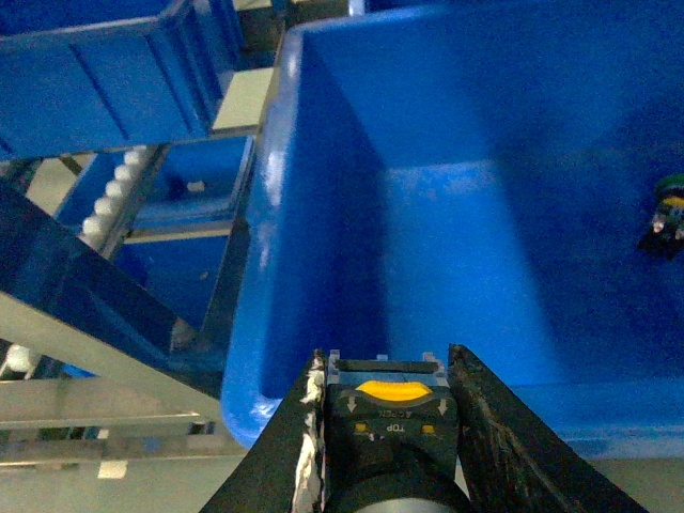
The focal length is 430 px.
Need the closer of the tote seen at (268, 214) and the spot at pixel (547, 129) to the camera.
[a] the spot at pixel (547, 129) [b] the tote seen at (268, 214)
[b]
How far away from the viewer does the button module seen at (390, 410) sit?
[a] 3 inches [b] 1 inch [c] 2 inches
[a]
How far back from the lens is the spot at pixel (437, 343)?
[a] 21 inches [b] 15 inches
[b]
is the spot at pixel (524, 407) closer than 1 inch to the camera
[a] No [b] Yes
[a]
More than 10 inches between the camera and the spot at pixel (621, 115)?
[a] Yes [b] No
[a]
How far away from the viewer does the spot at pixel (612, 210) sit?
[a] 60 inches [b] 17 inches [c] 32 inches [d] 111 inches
[b]
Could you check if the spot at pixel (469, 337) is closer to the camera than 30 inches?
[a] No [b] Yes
[b]
